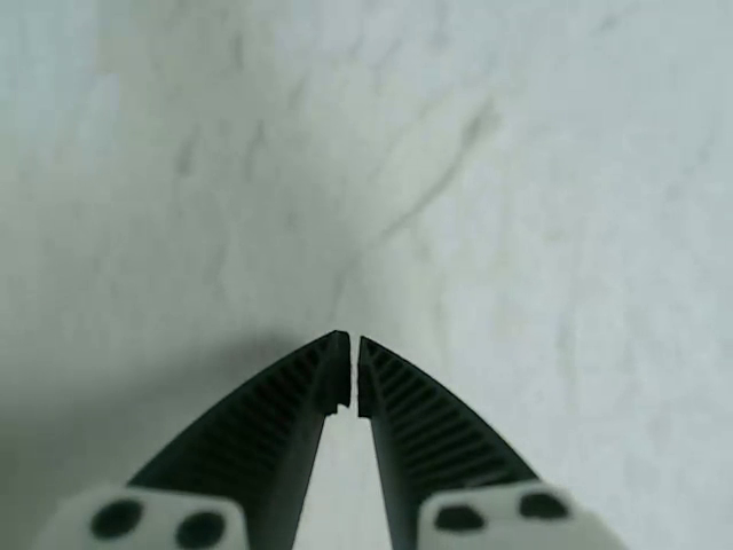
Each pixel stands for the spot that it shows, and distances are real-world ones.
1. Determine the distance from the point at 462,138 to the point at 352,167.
~3.2 cm
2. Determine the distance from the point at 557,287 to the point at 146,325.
~11.1 cm
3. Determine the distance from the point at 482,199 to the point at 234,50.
~7.9 cm
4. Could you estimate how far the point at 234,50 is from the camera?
~14.1 cm
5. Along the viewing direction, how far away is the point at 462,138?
~14.4 cm
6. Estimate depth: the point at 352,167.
~14.1 cm
